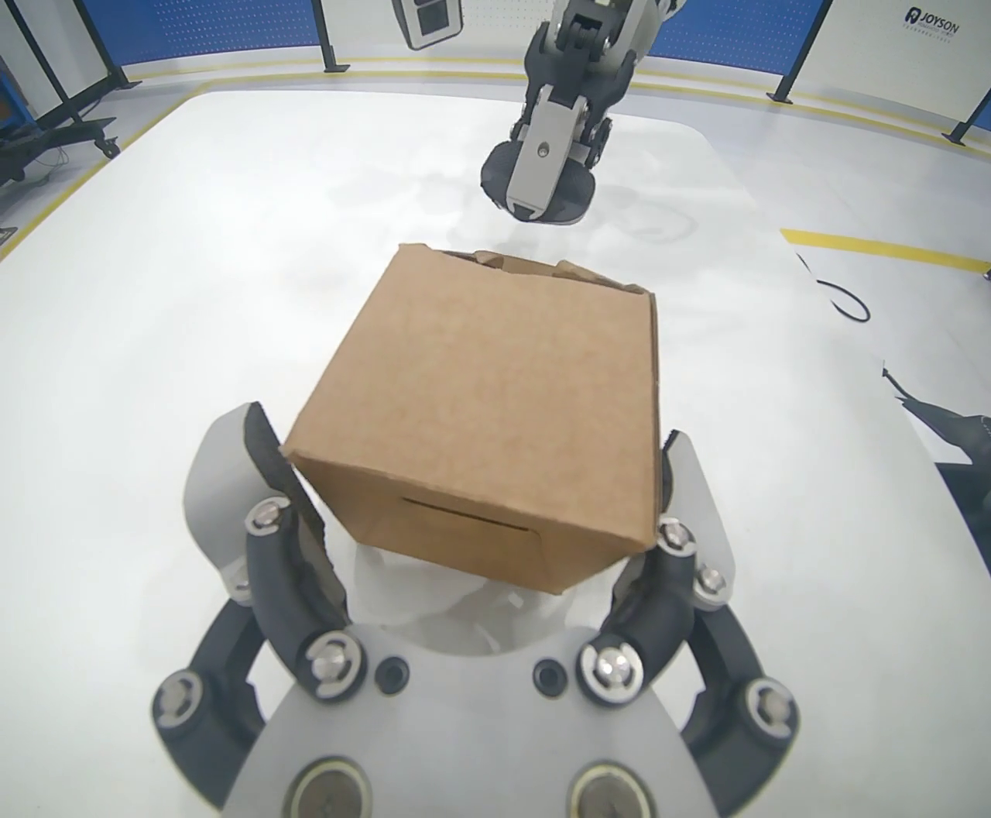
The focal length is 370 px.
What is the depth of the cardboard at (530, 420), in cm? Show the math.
True size ~ 8.0 cm
Endpoints: (328, 366), (659, 455)
Size in the image = sqrt((659 - 328)**2 + (455 - 366)**2) = 343 px
Distance from the camera = focal length * true size / size in the image = 370 * 8.0 / 343 = 8.6 cm
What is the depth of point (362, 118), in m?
0.367
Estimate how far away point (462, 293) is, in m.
0.108
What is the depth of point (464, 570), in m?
0.140
